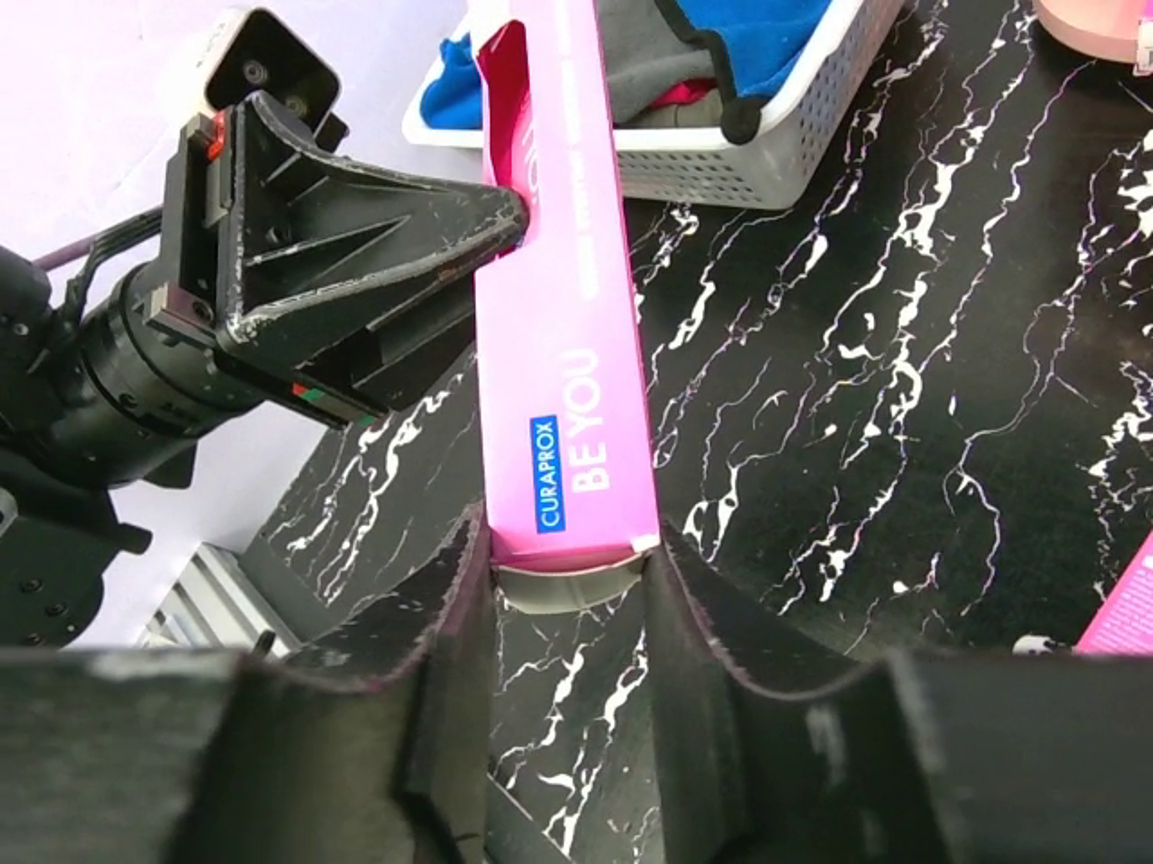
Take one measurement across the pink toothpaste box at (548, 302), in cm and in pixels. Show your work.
True size ~ 3.2 cm
Opposite edges: (476, 309), (632, 294)
Size in the image = sqrt((632 - 476)**2 + (309 - 294)**2) = 157 px
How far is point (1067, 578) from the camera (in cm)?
29.2
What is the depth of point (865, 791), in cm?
3.3
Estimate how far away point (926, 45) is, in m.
0.45
